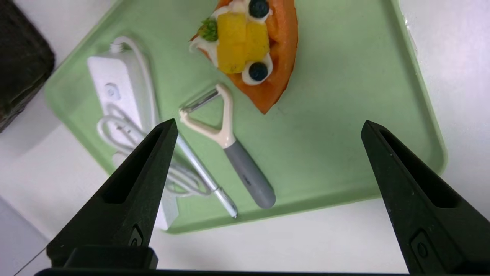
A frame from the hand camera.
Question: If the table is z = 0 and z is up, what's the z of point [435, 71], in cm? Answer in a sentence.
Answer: It's 0.0 cm up.

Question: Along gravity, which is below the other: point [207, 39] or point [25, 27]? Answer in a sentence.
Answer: It's point [25, 27].

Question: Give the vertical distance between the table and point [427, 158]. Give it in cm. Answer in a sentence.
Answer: Its height is 0.0 cm.

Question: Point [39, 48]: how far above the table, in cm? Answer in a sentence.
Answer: Its height is 1.9 cm.

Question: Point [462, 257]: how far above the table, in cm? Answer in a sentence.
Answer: It's 16.1 cm up.

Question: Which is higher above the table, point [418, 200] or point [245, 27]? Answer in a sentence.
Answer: Point [418, 200] is higher.

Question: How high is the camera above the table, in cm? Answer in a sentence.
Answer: It's 21.3 cm up.

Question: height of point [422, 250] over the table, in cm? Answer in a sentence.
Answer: It's 15.3 cm up.

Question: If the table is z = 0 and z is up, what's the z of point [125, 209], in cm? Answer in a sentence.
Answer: Its height is 17.8 cm.

